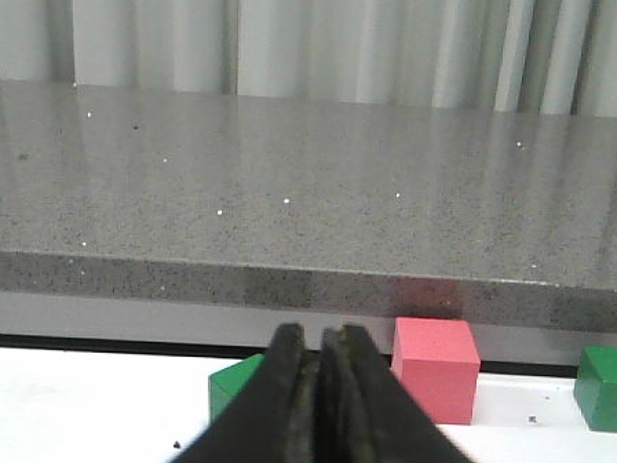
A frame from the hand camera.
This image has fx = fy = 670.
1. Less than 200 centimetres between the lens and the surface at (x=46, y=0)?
Yes.
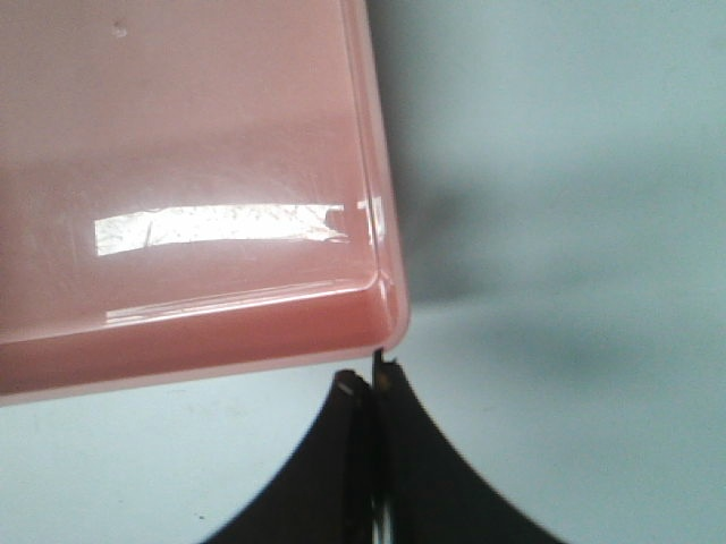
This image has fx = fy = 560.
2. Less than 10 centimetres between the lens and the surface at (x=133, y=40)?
No.
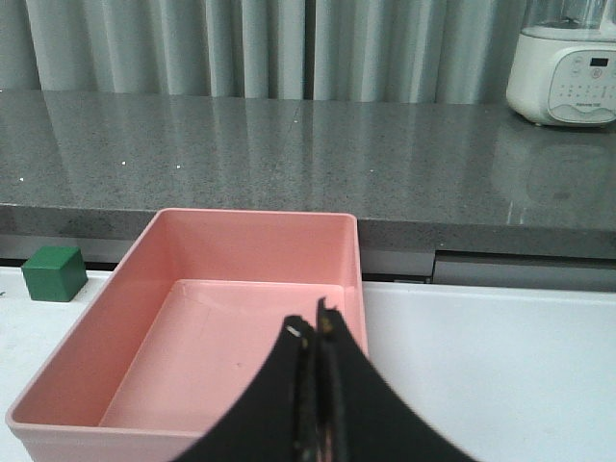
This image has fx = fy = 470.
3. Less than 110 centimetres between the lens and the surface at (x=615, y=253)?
Yes.
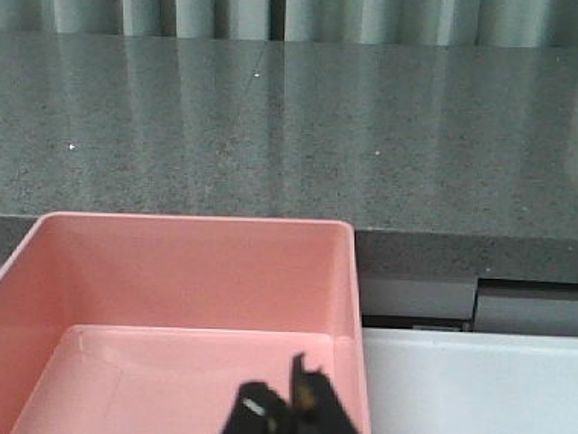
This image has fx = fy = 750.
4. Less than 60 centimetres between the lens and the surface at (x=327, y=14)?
No.
